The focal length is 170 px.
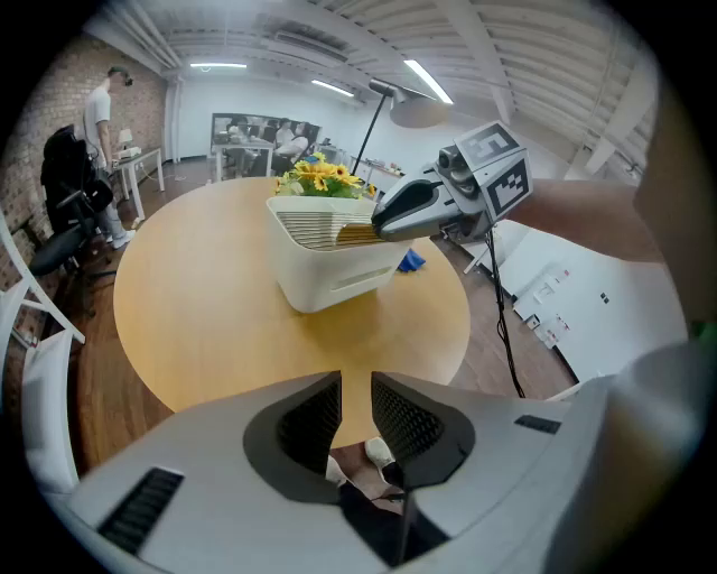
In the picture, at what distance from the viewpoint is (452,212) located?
5.63 inches
